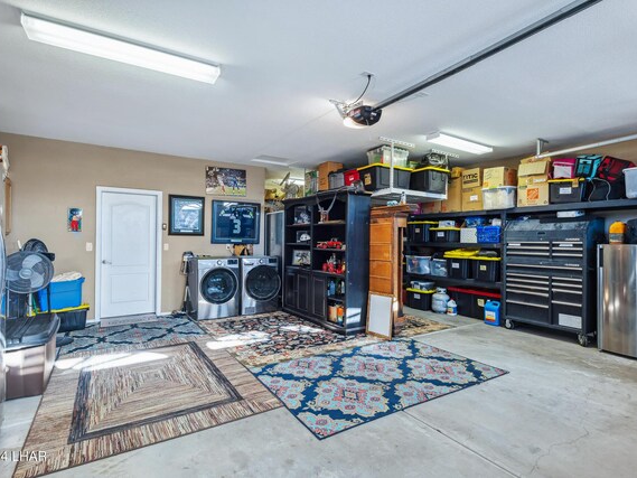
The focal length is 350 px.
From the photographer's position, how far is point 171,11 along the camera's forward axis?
225cm

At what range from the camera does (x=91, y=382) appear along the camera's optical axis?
3.12 metres

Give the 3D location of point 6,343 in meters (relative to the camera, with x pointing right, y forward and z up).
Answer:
(-2.42, 2.74, -0.81)

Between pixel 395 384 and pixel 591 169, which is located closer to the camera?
pixel 395 384

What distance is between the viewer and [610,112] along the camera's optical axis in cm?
376

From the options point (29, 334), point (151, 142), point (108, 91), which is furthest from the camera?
point (151, 142)

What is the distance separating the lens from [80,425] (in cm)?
241

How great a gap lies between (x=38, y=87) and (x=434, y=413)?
15.1ft

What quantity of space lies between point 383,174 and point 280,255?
2373 millimetres

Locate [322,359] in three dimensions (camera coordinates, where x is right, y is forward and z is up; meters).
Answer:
(0.05, 3.70, -1.29)

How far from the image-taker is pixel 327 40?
2537 mm

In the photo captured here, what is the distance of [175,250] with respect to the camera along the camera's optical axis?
6042mm

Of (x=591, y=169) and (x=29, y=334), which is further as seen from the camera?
(x=591, y=169)

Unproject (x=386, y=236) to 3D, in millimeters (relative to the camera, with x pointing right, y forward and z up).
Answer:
(920, 4644, 29)

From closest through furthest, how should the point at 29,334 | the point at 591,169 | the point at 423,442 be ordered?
the point at 423,442 < the point at 29,334 < the point at 591,169

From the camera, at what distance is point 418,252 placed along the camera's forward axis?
7166 millimetres

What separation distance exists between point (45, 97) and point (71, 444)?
3.36m

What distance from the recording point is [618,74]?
9.62 ft

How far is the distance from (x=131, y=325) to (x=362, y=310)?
337cm

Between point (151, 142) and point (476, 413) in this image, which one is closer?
point (476, 413)

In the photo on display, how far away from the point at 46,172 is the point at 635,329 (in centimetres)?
786

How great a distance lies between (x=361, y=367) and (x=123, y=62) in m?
3.40

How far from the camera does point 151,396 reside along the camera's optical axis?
286 centimetres
